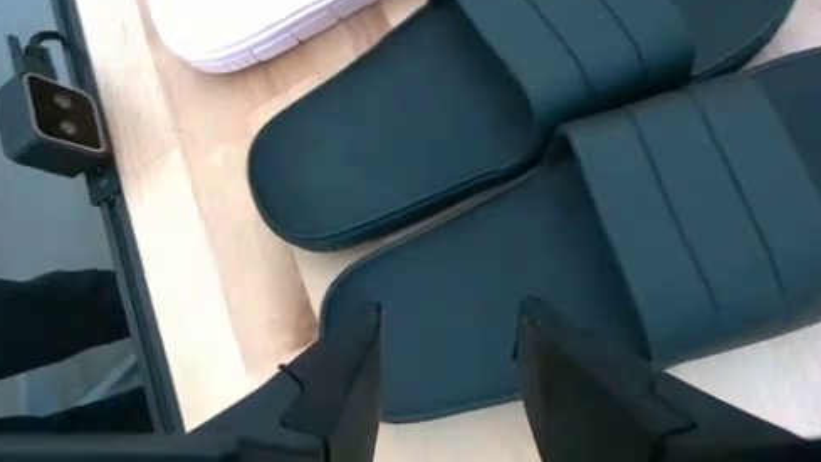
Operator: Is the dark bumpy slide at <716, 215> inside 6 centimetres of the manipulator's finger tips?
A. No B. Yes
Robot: A
